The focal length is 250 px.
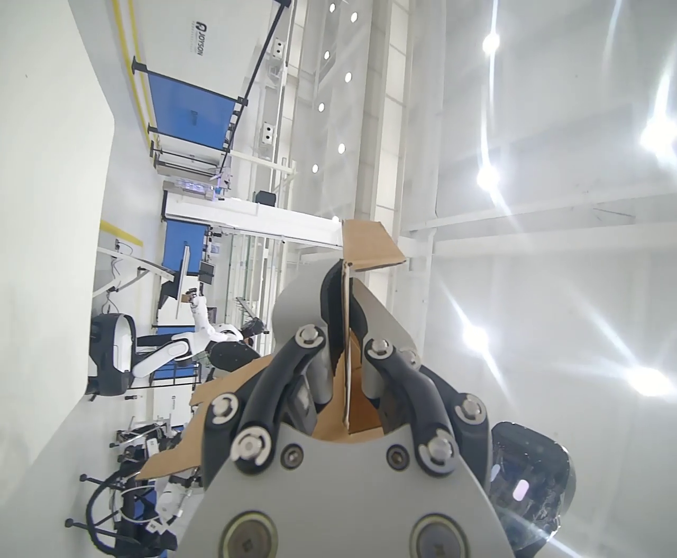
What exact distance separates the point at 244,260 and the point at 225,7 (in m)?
5.55

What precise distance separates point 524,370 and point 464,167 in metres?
3.65

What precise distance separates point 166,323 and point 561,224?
6.51 meters

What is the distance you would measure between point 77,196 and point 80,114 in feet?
0.43

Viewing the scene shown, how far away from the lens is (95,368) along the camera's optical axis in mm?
1868

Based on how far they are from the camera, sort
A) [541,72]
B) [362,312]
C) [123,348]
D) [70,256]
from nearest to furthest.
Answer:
1. [362,312]
2. [70,256]
3. [123,348]
4. [541,72]

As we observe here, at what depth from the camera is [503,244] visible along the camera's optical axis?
4.10 meters

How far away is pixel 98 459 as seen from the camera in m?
2.29

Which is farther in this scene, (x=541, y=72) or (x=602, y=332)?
(x=541, y=72)

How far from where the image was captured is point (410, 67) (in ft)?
17.91

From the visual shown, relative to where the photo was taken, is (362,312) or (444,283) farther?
(444,283)

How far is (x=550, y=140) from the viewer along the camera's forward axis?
3.57 metres

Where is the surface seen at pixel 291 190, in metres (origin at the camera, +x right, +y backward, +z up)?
(-1.396, -6.545, 2.312)

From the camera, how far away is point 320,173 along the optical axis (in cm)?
652.4

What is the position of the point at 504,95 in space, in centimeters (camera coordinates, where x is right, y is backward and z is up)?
(266.4, -402.8, 309.1)

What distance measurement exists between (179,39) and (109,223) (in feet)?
5.98

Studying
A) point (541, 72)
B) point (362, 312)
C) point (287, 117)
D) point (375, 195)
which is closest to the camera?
point (362, 312)

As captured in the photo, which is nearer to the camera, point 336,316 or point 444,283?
point 336,316

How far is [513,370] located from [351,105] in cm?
627.7

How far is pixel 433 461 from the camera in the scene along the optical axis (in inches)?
2.22

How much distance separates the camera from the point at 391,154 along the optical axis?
18.141 ft

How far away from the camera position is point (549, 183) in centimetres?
361.4

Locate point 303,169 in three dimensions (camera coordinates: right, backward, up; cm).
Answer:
(-112.4, -678.8, 295.9)
